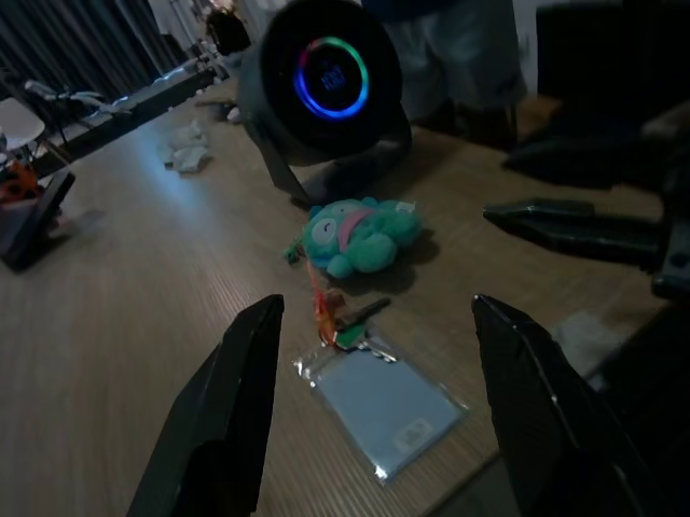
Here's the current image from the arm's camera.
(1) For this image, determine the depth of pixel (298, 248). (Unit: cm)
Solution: 42.2
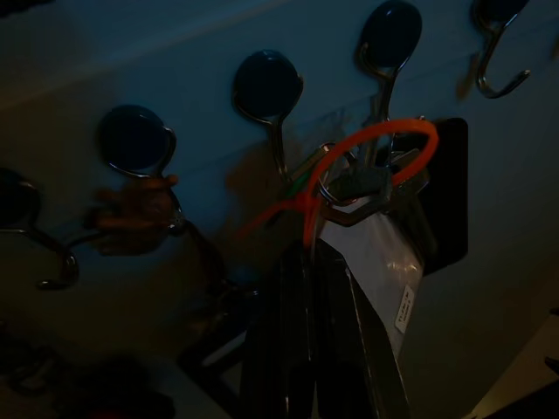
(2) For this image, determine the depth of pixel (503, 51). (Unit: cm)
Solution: 13.8
